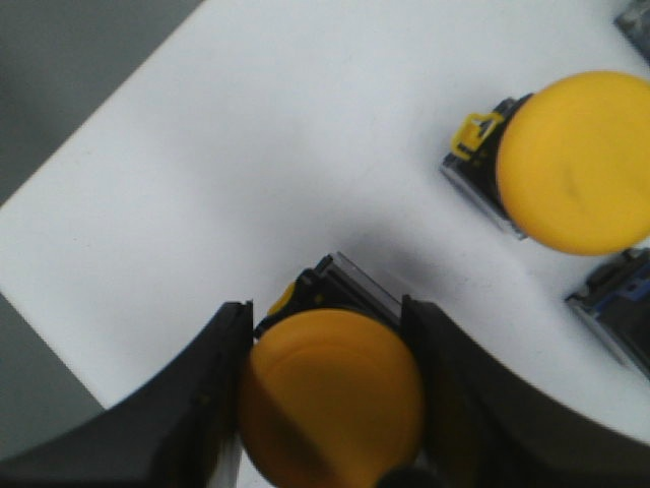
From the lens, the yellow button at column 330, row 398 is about 4 in away.
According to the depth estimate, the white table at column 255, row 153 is 7 in from the camera.
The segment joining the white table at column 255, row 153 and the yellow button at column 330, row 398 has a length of 4 in.
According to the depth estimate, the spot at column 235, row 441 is 4 in from the camera.
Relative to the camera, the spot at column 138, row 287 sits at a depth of 7 in.
